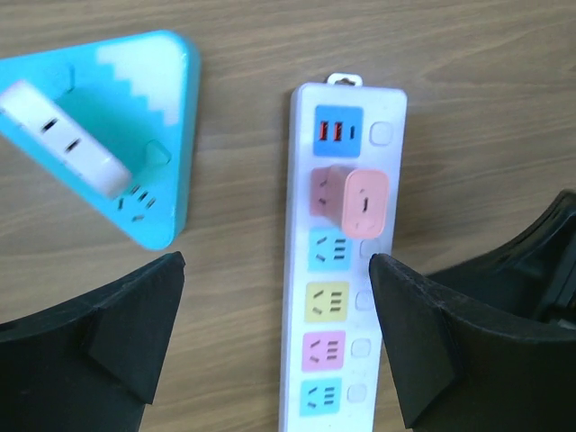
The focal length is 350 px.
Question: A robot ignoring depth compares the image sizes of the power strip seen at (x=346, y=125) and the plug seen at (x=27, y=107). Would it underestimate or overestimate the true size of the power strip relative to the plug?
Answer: underestimate

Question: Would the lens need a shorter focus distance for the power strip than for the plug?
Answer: no

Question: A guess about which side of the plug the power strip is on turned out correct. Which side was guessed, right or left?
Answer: right

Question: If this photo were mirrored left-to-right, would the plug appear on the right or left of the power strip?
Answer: right

